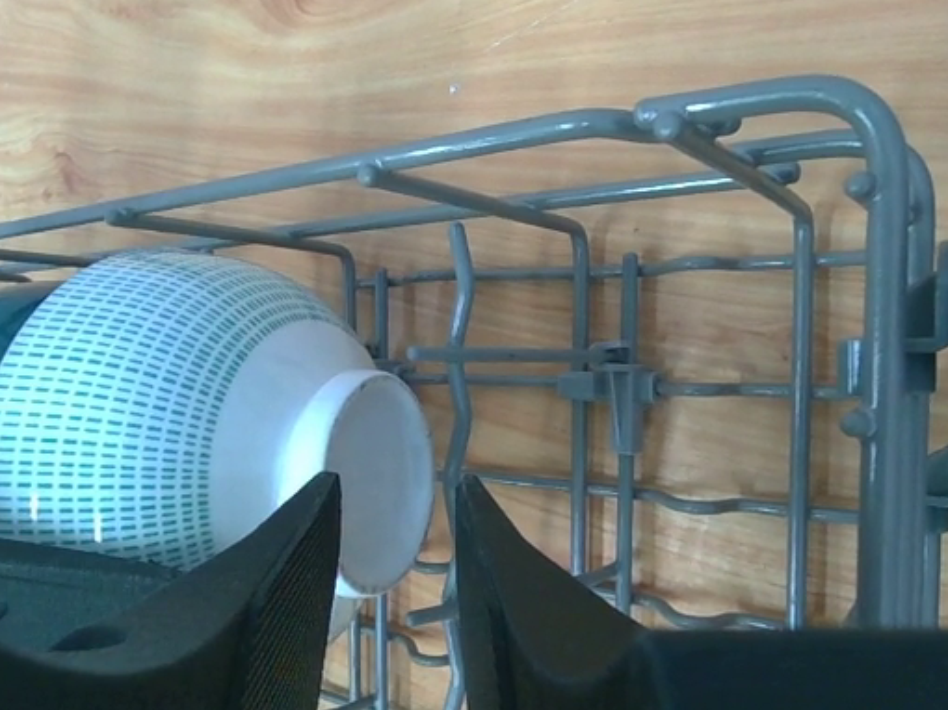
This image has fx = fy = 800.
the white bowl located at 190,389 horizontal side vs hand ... left
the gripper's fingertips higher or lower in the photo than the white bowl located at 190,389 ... lower
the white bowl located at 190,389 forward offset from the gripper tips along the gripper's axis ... 1.9cm
